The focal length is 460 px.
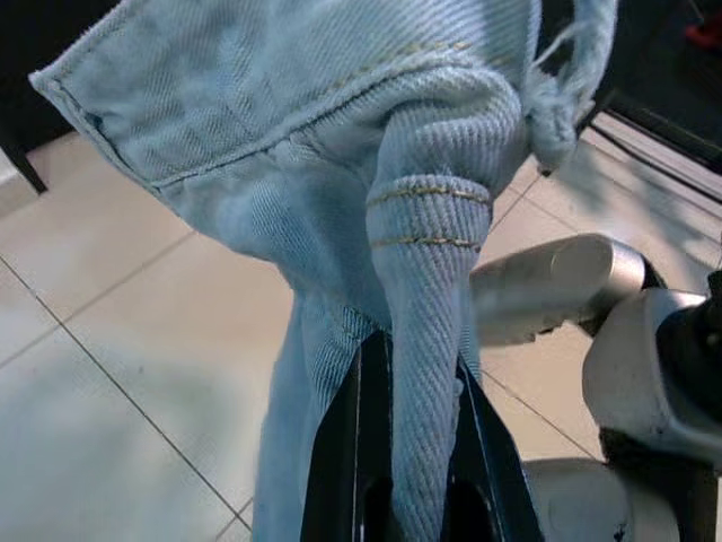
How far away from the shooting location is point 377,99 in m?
0.073

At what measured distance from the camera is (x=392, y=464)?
6.5cm

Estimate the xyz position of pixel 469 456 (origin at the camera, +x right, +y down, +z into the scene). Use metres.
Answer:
(0.015, 0.027, 0.067)

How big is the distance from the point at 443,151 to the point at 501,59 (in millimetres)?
17

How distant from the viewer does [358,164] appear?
0.088 meters

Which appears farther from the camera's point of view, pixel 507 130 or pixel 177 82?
pixel 177 82

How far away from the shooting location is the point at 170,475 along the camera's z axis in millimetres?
852

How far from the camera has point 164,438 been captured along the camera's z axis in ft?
2.869

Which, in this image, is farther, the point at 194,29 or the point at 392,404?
the point at 194,29

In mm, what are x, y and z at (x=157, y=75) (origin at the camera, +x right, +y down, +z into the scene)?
(-55, -52, 121)

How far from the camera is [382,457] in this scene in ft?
0.214

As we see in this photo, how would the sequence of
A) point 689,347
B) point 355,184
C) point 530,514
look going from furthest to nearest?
point 689,347, point 355,184, point 530,514

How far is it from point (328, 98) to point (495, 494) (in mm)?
68

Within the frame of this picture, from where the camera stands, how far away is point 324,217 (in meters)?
0.100

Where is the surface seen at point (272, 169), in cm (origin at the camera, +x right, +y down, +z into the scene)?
(-2.1, -2.3, 10.7)

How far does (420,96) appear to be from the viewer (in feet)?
0.224

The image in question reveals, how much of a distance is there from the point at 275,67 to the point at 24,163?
119.4cm

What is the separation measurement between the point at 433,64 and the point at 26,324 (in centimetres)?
111.6

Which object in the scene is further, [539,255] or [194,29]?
[539,255]

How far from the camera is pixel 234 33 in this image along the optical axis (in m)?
0.104

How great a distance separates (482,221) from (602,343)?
337 mm

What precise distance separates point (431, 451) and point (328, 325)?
50 mm

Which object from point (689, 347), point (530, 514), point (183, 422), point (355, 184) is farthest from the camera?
point (183, 422)
